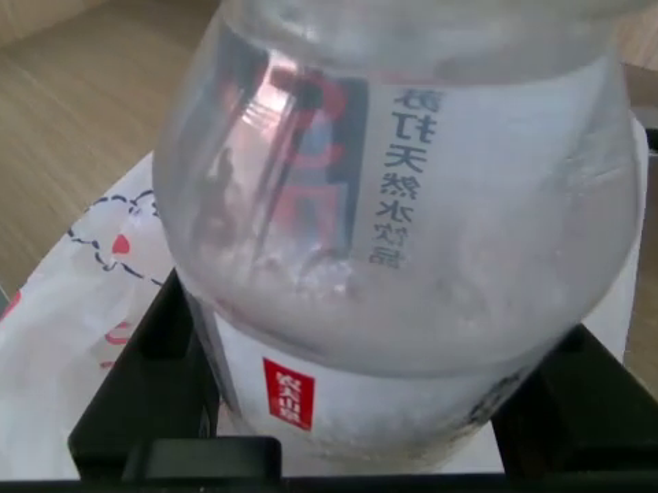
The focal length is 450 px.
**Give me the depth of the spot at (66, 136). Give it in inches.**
15.1 inches

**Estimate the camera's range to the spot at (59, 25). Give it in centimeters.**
51.8 centimeters

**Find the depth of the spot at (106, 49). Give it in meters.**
0.488 meters

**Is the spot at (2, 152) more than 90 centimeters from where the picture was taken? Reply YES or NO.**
NO

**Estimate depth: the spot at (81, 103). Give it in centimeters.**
41.8 centimeters

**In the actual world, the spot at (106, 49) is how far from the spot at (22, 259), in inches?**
12.0 inches

